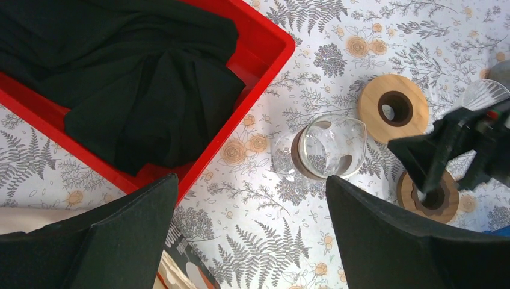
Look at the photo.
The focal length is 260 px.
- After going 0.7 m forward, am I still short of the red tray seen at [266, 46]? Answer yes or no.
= No.
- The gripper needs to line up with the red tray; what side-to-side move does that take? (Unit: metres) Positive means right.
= 0.017
